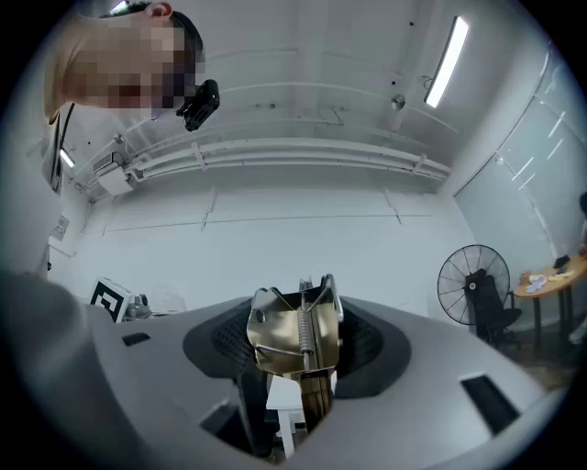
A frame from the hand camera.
Operator: What is the distance between the camera and point column 213, row 283?
a. 4 feet b. 1 foot c. 7 feet d. 2 feet
Robot: a
Operator: how far away is point column 311, row 119 from the camera in this shot
a. 5 feet b. 3 feet
Robot: a
Operator: Judging by depth only, is point column 349, row 159 nearer to the viewer than point column 258, row 185?
a. No b. Yes
Robot: b
Operator: what is distance of point column 307, row 175 to the camera
a. 6 feet b. 11 feet
Robot: a
Operator: Which is more close to camera, point column 378, row 213 or point column 219, row 255?
a. point column 219, row 255 b. point column 378, row 213
Robot: a
Operator: Roughly how far is point column 307, row 175 from point column 213, row 283 in the actual scene?
a. 11 feet b. 6 feet
Robot: b
